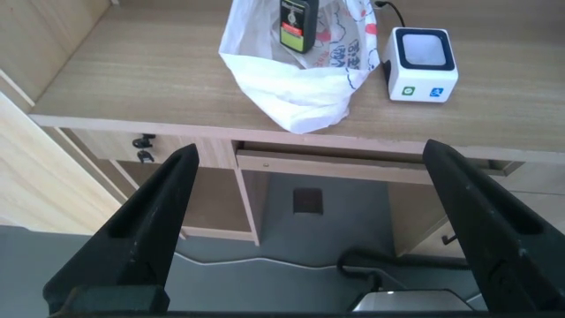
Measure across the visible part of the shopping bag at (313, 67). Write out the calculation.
Physical span ≈ 20.9 cm
Endpoints: (228, 67), (375, 67)
Apparent span = 375 - 228 = 147 px
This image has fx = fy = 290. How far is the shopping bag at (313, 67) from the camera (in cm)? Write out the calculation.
Distance = focal length * physical span / apparent span = 290 * 20.9 / 147 = 41.2 cm
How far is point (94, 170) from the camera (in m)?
0.606
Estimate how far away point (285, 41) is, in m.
0.521
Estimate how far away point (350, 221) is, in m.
1.068
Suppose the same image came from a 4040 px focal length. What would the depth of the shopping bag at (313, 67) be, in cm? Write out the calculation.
Distance = focal length * physical span / apparent span = 4040 * 20.9 / 147 = 574.4 cm
